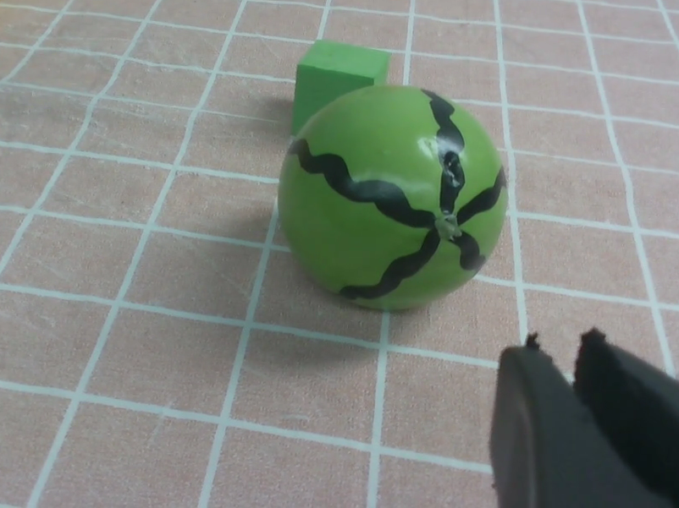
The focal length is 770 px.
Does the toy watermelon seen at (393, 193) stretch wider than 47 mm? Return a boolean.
True
